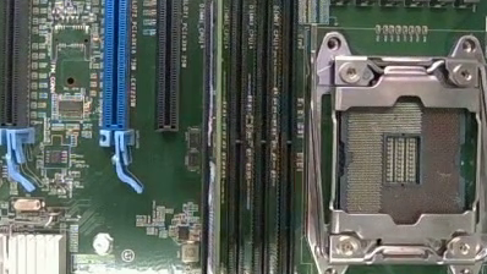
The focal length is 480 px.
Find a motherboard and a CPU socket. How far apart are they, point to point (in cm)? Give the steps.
Motherboard: at (151, 58), depth: about 19.7 cm
CPU socket: at (404, 192), depth: about 19.5 cm
Difference in the image plane: about 11.6 cm
Depth difference = 19.7 - 19.5 = 0.2 cm
Straight-line distance = sqrt(difference in the image plane^2 + depth difference^2) = sqrt(11.6^2 + 0.2^2) = 11.6 cm
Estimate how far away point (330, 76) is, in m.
0.195
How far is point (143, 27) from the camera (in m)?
0.197
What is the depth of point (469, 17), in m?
0.198
